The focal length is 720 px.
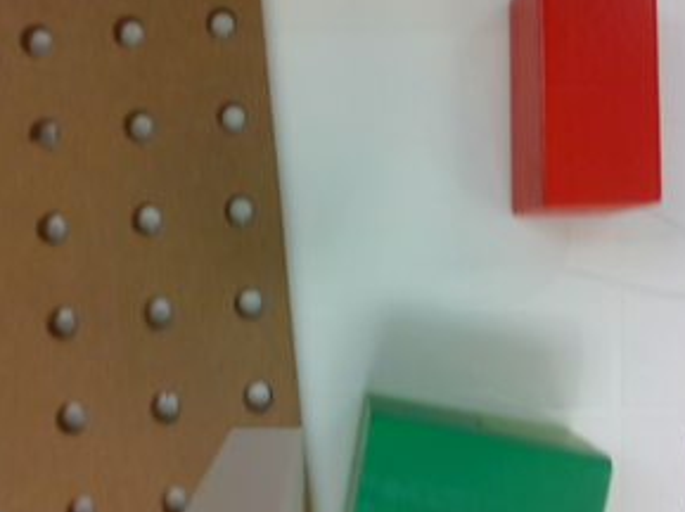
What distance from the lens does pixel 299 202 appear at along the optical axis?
0.201 meters

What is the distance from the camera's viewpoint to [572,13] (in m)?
0.176

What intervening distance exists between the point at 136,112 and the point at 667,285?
0.153 m

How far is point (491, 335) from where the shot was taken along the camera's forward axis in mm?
202

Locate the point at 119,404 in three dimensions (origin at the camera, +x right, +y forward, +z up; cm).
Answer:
(-6.0, 19.6, -4.0)

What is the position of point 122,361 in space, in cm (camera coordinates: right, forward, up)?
(-5.9, 19.6, -2.8)

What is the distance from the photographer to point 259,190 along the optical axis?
19.8 centimetres

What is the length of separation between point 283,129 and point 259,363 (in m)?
0.065

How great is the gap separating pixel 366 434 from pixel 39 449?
90mm

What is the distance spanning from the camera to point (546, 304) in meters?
0.202

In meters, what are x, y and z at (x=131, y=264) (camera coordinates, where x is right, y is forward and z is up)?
(-0.057, 0.197, -0.002)

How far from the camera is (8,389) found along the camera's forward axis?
19.5 centimetres

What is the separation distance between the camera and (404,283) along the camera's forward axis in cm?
20.1

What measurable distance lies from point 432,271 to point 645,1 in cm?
8.5

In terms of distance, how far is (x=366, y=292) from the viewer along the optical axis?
0.201 metres

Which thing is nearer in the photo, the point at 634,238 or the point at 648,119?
the point at 648,119

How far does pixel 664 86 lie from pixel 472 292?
0.078 meters

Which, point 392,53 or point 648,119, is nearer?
point 648,119

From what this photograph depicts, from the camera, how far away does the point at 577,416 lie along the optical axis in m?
0.202

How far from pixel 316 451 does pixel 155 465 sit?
43 millimetres

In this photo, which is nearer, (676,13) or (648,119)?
(648,119)
